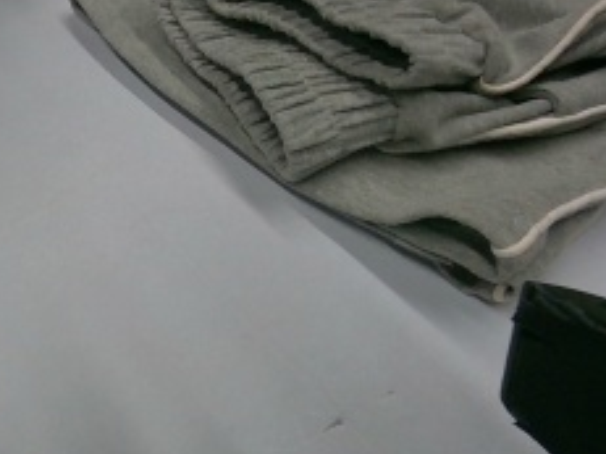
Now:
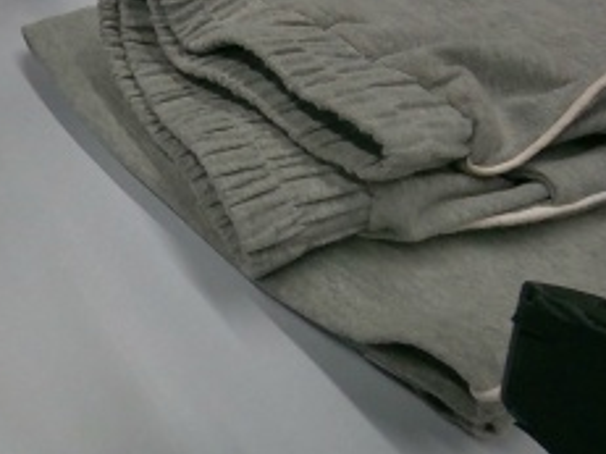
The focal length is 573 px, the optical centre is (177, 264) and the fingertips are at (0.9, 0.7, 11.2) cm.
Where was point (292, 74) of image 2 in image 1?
[326, 4]
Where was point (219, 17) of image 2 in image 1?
out of view
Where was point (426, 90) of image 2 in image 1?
[442, 23]
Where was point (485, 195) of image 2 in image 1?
[495, 111]
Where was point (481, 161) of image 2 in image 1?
[492, 80]
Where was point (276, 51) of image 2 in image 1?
out of view
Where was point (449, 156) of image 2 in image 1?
[466, 72]
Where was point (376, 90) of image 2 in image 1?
[399, 19]
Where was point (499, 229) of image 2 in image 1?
[508, 141]
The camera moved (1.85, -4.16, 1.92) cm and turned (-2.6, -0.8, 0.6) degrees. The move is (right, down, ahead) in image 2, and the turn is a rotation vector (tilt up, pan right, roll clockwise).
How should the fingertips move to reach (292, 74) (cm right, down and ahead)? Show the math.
Same point in image 1: (326, 4)
Lens distortion: small
With the camera's turn undone = (326, 4) rotated by (2.6, 0.8, -0.6) degrees = (335, -31)
Shift in y = -31 - 74 = -105 px
Pixels from centre = -31 - 264 = -295 px
Depth = (focal length * move down - pixels from centre * move ahead) / shift = (573 * (-4.16) - (-295) * 1.92) / (-105) = (-2383.68 - (-566.4)) / (-105) = -1817.28 / (-105) = 17.3 cm
Right of the camera = (x - centre x) * depth / focal length = (292 - 177) * 17.3 / 573 = 3.5 cm
Down from the camera = (y - centre y) * depth / focal length = (74 - 264) * 17.3 / 573 = -5.7 cm
Offset = (right, down, depth) - fingertips = (3.5, -5.7, 17.3) - (0.9, 0.7, 11.2) = (2.6, -6.4, 6.1) cm
Is that point where the fingertips would close? no
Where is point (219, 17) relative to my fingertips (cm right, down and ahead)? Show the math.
Same point in image 1: out of view, so can't triangulate
Depth ≈ 21.3 cm
Right of the camera = (x - centre x) * depth / focal length = (219 - 177) * 21.3 / 573 = 1.6 cm
Down from the camera = (y - centre y) * depth / focal length = (17 - 264) * 21.3 / 573 = -9.2 cm
Offset = (right, down, depth) - fingertips = (1.6, -9.2, 21.3) - (0.9, 0.7, 11.2) = (0.7, -9.9, 10.1) cm
Is that point where the fingertips would close? no
